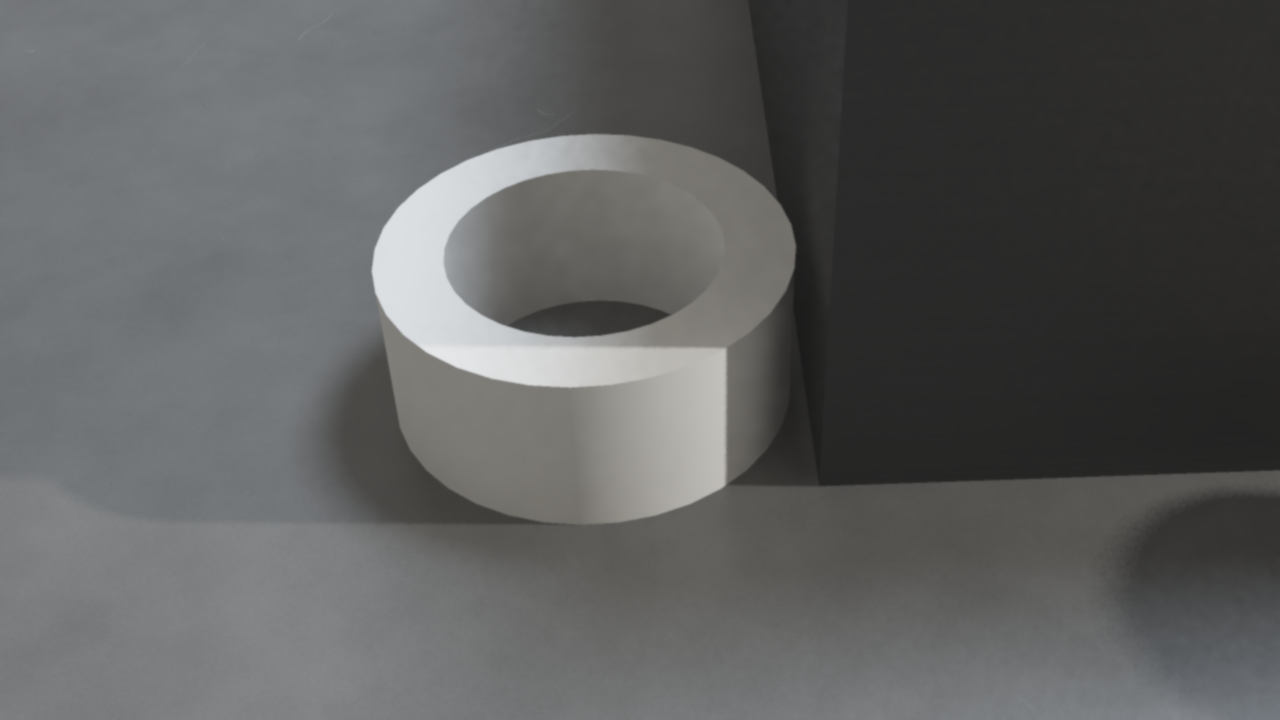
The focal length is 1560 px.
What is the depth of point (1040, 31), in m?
0.330
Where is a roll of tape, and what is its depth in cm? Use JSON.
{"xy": [592, 394], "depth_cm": 37.9}
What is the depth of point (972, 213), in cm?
36.0
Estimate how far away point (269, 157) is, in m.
0.549
